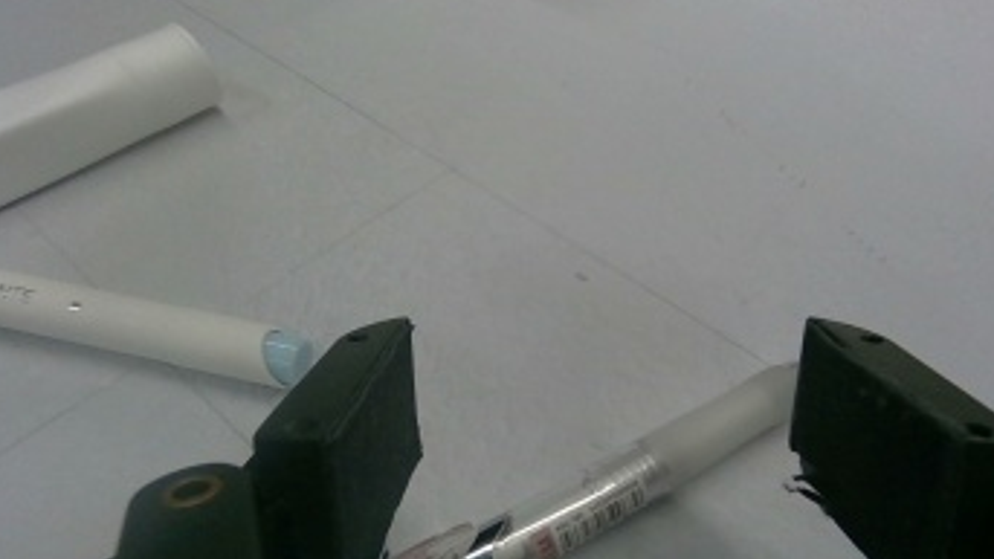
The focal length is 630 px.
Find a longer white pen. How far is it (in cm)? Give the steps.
Position in the image: (233, 349)
Edge pixels: (115, 350), (127, 296)
Size in the image = sqrt((127 - 115)**2 + (350 - 296)**2) = 55 px
Physical size ~ 1.2 cm
Distance = focal length * physical size / size in the image = 630 * 1.2 / 55 = 13.7 cm
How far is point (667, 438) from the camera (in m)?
0.126
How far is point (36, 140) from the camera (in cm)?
16.1
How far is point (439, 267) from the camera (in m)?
0.164
